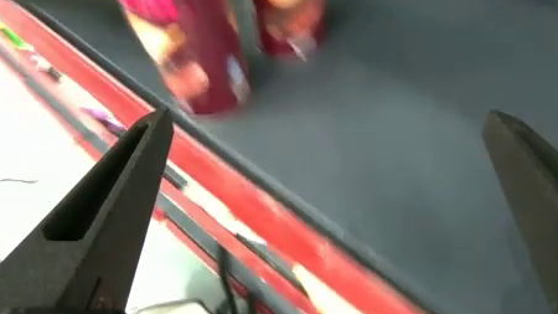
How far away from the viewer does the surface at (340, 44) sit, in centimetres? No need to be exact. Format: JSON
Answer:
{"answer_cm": 34}
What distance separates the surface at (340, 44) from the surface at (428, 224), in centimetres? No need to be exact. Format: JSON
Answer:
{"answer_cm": 17}
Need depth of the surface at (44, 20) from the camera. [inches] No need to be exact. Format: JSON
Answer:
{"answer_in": 16}
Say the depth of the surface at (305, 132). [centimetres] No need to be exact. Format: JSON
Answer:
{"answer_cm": 30}
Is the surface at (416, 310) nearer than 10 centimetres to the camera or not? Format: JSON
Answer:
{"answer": false}
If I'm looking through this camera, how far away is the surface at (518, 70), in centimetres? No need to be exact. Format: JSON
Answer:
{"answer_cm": 31}
